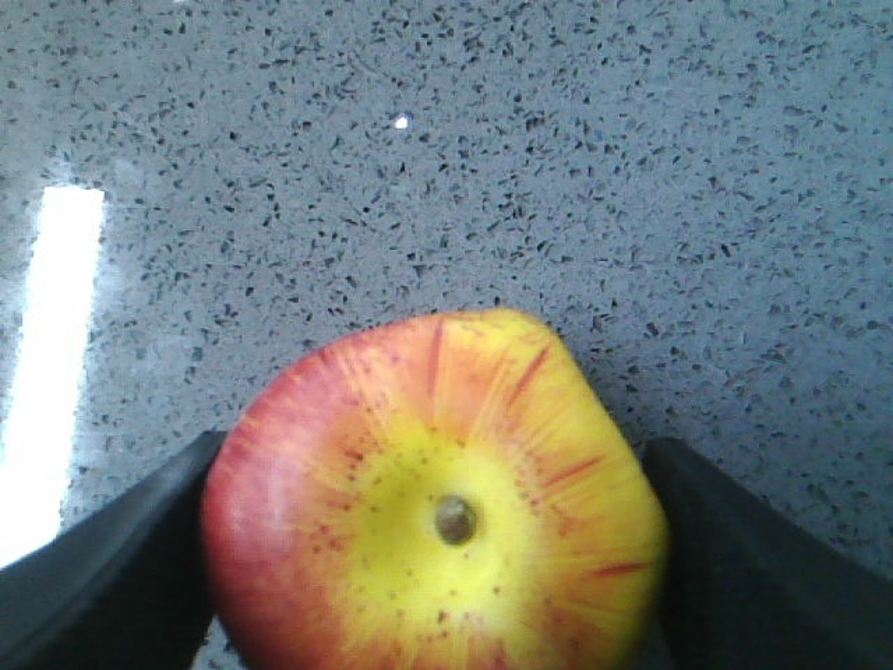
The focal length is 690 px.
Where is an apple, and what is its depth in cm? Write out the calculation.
Position in the image: (429, 501)
Endpoints: (205, 489), (650, 489)
Span in the image = 650 - 205 = 445 px
Real span ≈ 6.0 cm
Depth = focal length · real span / span in the image = 690 · 6.0 / 445 = 9.3 cm
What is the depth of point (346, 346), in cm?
9.7
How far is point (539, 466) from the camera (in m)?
0.089
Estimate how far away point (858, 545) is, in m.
0.154
